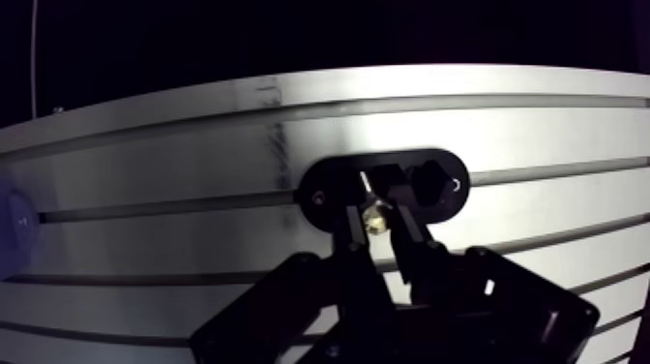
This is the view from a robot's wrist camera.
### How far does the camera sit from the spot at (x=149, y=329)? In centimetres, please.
The spot at (x=149, y=329) sits 23.8 cm from the camera.

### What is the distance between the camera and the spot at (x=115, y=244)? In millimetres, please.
The estimated depth of the spot at (x=115, y=244) from the camera is 229 mm.

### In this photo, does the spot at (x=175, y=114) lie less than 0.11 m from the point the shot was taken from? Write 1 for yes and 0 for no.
0

